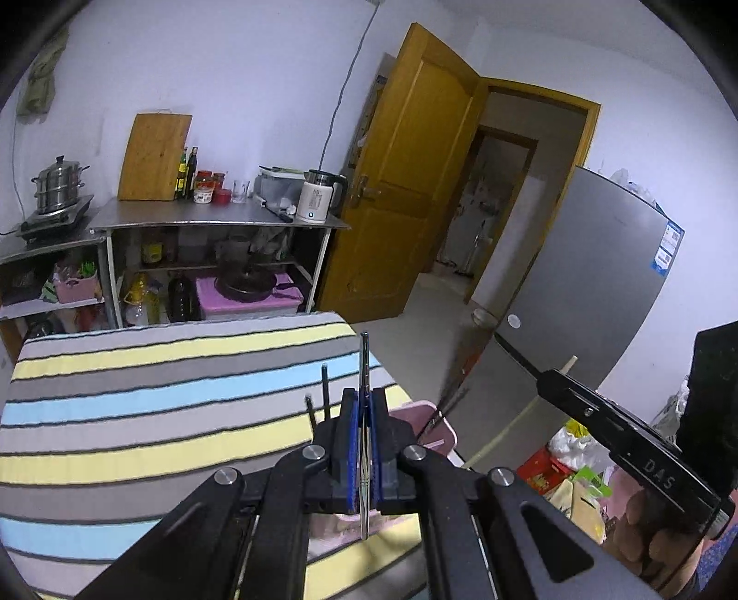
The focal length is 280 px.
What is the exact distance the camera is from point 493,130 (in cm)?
236.9

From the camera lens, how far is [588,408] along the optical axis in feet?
0.377

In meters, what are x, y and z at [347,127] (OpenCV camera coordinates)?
(-0.111, -1.191, 1.430)

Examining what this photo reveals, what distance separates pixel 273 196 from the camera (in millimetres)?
1289

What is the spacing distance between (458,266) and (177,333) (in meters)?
3.799

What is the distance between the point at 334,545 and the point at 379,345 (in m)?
1.640

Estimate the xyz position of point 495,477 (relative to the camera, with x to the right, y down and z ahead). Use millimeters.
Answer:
(35, 42, 63)

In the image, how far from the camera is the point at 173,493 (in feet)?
0.777

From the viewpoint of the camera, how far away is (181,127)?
878mm

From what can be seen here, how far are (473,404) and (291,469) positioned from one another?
50.93 inches

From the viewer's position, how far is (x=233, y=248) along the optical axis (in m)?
1.364

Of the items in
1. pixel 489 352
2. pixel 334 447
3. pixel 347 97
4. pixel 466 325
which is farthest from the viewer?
pixel 466 325

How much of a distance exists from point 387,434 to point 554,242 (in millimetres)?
1071

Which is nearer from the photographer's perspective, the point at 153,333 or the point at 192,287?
the point at 153,333

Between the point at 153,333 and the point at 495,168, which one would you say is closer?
the point at 153,333

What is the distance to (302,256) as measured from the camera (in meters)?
1.610

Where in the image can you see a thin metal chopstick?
(363,369)

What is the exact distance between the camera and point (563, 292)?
83.8cm
